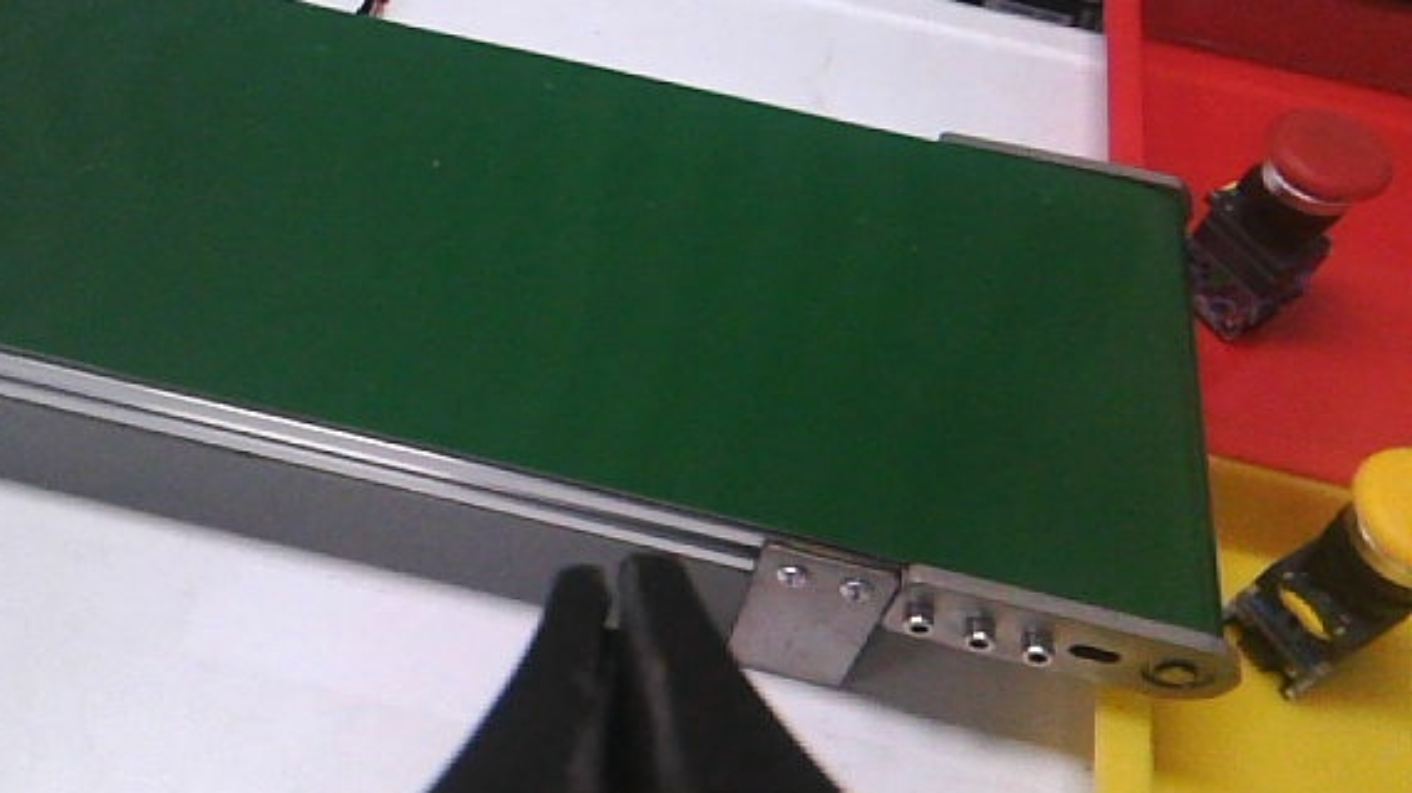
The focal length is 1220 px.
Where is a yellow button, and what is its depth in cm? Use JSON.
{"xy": [1381, 489], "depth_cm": 30.7}
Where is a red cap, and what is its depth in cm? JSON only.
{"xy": [1326, 154], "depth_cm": 38.0}
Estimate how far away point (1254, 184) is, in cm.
39.9
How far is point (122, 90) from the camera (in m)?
0.361
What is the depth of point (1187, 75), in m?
0.517
